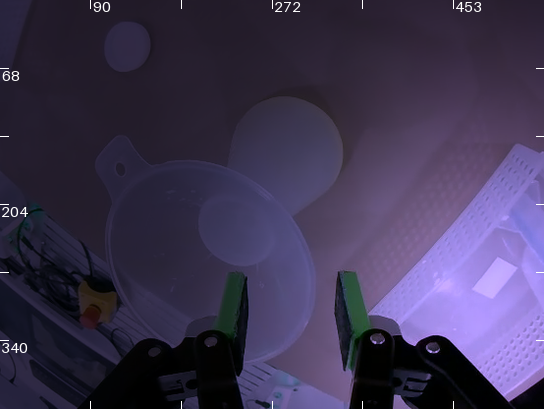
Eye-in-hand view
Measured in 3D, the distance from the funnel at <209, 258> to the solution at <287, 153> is 15.3cm.
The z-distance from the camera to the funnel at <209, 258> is 20.1cm.
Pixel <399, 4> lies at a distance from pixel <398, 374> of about 29.0cm.
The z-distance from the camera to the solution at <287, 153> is 32.3cm.
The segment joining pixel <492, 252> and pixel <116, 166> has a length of 36.9cm.
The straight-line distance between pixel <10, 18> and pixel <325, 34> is 38.6cm.
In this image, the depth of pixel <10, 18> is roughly 31.4cm.
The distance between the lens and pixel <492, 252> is 33.5cm.
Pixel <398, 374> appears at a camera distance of 9.2cm.
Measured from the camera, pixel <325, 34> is 28.8cm away.
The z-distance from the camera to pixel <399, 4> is 26.1cm.
